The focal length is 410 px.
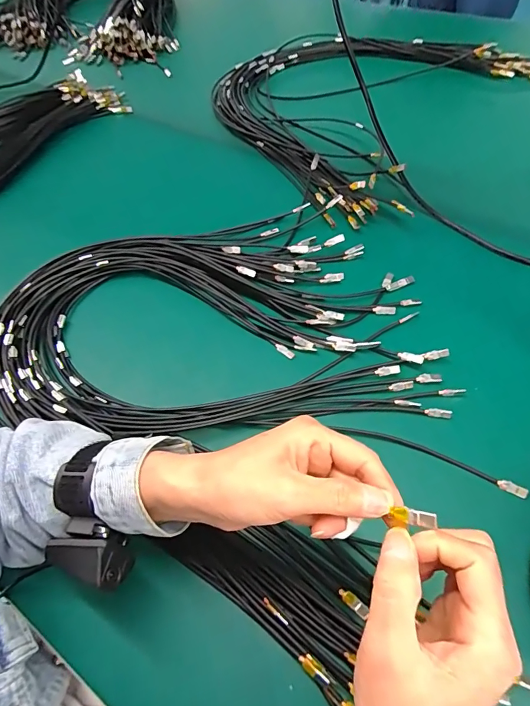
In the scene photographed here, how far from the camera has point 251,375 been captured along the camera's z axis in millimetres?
465

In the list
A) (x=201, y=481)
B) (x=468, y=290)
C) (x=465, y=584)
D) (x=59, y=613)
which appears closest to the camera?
(x=465, y=584)

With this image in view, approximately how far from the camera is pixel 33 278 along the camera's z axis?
526 mm

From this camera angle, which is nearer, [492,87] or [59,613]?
[59,613]

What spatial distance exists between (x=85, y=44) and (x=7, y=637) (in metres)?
1.190

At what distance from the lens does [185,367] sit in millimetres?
503

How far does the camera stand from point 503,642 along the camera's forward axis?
0.566ft

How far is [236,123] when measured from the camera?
72.8 centimetres

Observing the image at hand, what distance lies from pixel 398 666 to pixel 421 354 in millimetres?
308

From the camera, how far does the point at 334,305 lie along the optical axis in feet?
1.587

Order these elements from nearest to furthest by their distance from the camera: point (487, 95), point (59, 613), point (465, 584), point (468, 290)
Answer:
point (465, 584), point (59, 613), point (468, 290), point (487, 95)

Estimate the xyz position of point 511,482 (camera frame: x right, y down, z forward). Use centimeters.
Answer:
(21.3, 11.3, 36.1)

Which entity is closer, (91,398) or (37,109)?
(91,398)

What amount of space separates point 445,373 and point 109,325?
0.402m

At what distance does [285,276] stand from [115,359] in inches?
9.34

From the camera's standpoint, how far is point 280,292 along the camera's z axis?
500mm

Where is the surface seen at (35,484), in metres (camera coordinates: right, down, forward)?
(-0.169, 0.097, 0.299)

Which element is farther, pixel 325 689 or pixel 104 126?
pixel 104 126

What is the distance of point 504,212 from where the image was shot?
0.563m

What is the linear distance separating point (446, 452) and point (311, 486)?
0.224 m

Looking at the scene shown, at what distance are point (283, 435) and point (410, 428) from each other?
20.9cm

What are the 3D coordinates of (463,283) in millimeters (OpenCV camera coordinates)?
(232, -81, 492)

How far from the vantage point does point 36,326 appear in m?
0.500
